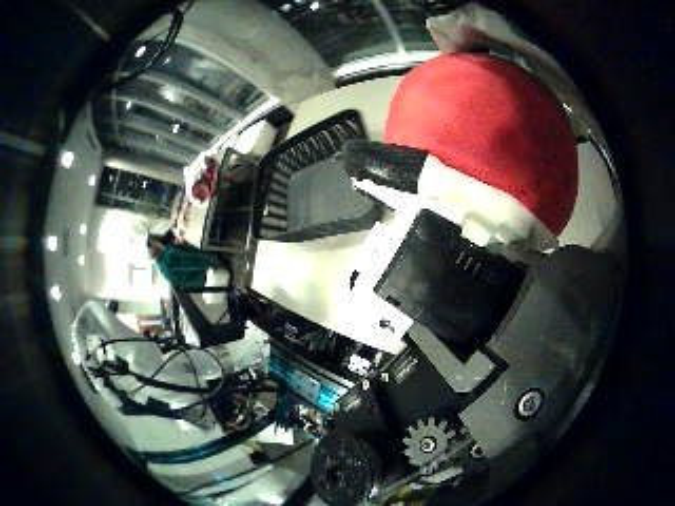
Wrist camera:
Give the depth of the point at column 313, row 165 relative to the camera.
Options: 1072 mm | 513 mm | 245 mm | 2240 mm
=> 513 mm
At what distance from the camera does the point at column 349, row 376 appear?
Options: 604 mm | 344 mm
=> 344 mm
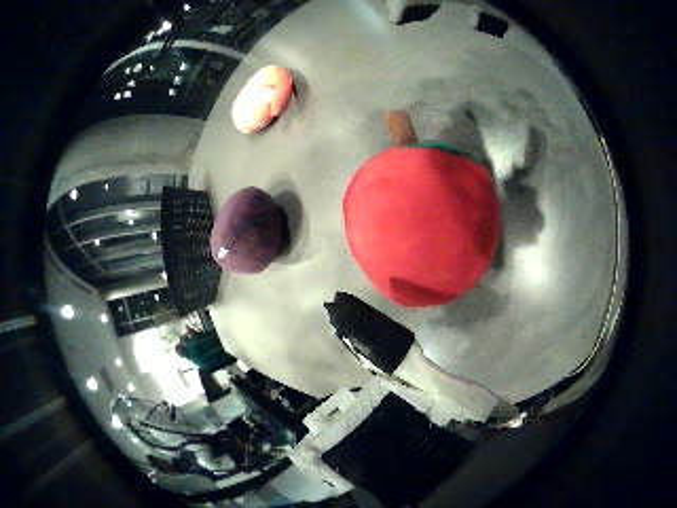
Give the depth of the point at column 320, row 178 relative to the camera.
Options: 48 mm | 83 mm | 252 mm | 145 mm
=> 145 mm
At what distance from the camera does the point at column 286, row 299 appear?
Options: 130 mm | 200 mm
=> 200 mm
